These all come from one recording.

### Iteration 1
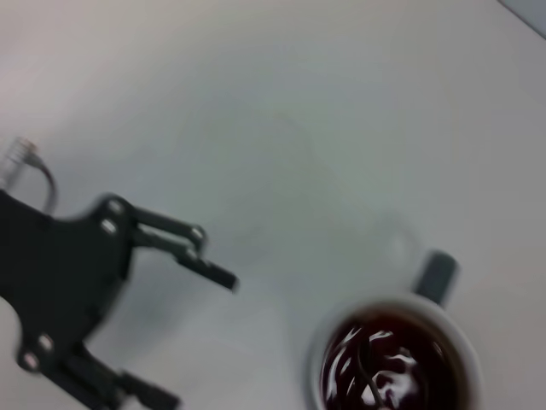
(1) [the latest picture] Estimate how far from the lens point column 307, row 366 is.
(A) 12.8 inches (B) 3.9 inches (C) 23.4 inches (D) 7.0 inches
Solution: (A) 12.8 inches
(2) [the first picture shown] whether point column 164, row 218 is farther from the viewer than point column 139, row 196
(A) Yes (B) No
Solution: (B) No

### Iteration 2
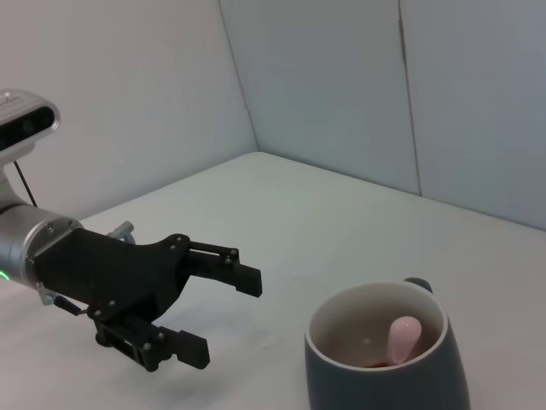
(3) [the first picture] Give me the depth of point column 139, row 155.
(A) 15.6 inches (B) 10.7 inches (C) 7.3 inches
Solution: (A) 15.6 inches
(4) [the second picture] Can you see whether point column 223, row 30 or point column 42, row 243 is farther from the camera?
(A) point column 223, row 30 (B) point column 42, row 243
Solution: (A) point column 223, row 30
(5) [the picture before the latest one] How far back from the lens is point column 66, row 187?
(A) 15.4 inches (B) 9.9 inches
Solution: (A) 15.4 inches
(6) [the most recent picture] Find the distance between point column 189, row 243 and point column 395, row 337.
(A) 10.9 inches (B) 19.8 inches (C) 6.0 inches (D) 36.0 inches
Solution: (C) 6.0 inches
